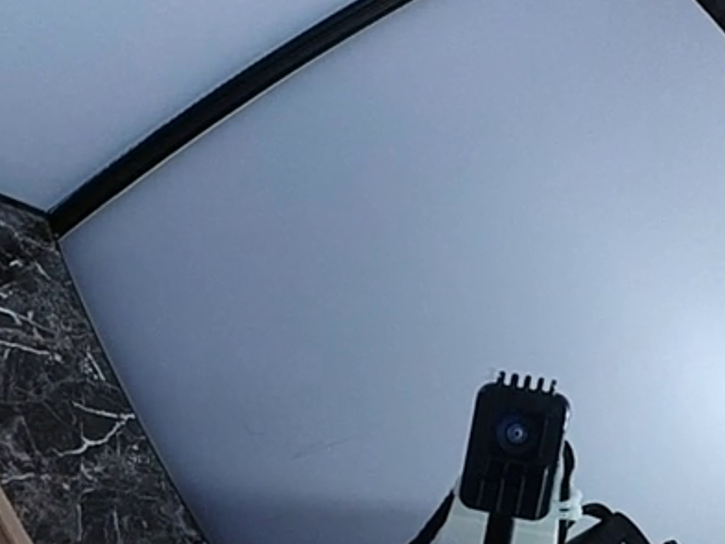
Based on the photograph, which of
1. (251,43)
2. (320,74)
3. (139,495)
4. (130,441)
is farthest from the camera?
(320,74)

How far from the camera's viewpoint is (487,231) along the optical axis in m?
0.778

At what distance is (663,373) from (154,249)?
0.689 m

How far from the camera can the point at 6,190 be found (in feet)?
2.420

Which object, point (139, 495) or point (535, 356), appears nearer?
point (139, 495)

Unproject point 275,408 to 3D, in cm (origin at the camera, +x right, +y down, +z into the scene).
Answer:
(-11.1, 17.2, 78.4)

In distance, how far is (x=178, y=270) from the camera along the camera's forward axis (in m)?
0.835

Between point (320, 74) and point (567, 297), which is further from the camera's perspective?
point (320, 74)

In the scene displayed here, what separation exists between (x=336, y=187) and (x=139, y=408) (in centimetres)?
39.9

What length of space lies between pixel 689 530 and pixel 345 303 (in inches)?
20.64

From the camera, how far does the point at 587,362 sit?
0.729 meters

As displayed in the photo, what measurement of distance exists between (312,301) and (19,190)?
0.424 meters

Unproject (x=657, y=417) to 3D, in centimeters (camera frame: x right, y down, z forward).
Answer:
(35.9, 18.1, 70.3)

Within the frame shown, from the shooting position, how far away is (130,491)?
618 millimetres

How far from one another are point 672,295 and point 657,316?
33mm

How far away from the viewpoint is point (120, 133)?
0.798 m

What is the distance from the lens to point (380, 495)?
74.6 centimetres

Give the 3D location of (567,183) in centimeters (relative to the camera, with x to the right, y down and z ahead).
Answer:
(25.9, -11.3, 77.0)

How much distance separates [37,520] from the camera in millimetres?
462

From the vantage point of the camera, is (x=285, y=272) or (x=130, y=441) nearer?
(x=130, y=441)

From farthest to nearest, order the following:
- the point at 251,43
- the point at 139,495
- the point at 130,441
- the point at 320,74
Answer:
1. the point at 320,74
2. the point at 251,43
3. the point at 130,441
4. the point at 139,495

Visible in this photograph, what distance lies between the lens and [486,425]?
0.759 ft

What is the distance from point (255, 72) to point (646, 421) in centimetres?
68.7
